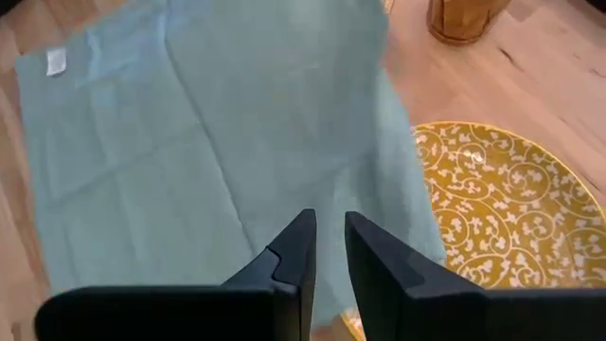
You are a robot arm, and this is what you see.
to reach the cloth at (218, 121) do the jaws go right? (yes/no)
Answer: no
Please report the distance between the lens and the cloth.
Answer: 13.3 inches
